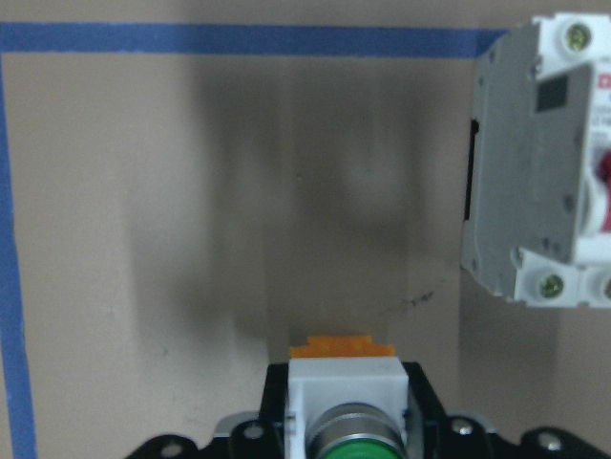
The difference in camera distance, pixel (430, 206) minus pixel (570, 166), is 6.3 cm.
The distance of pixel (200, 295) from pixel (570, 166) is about 12.6 cm.
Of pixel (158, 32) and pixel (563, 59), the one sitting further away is pixel (158, 32).
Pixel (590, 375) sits 17.1 cm from the camera.
